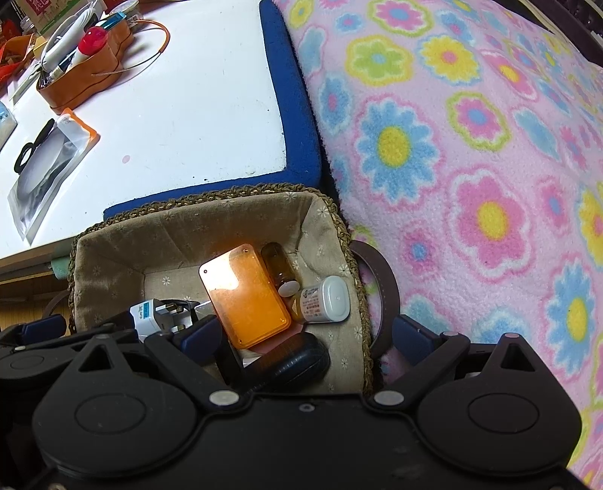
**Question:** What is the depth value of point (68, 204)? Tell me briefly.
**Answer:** Point (68, 204) lies at roughly 22.0 centimetres from the camera.

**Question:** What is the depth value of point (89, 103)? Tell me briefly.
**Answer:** Point (89, 103) lies at roughly 25.3 centimetres from the camera.

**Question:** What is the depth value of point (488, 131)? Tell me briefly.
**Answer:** Point (488, 131) lies at roughly 15.3 centimetres from the camera.

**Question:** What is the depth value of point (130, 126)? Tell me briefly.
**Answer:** Point (130, 126) lies at roughly 24.5 centimetres from the camera.

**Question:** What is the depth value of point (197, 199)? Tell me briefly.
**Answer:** Point (197, 199) lies at roughly 19.2 centimetres from the camera.

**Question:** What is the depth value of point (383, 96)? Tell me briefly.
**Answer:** Point (383, 96) lies at roughly 18.0 centimetres from the camera.

